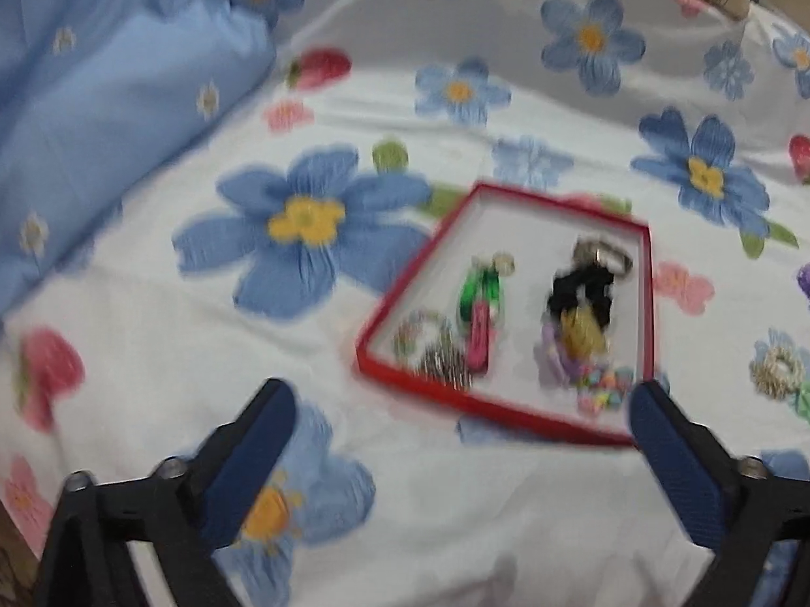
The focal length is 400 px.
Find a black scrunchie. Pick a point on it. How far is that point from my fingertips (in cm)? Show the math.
Where the fingertips would meet: pixel (461, 373), depth ≈ 13.1 cm
Black scrunchie: pixel (595, 279), depth ≈ 35.0 cm
Forward = object depth - fingertip depth = 35.0 - 13.1 = 21.9 cm
Right of the fingertips ≈ 12.0 cm
Down from the fingertips ≈ -2.5 cm
Straight-line distance = √(forward² + right² + down²) = √(21.9² + 12.0² + (-2.5)²) = 25.1 cm
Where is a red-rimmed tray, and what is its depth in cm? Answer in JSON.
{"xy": [533, 226], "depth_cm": 44.9}
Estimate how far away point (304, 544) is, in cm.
14.7
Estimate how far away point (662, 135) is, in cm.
59.1
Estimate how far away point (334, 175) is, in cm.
45.9
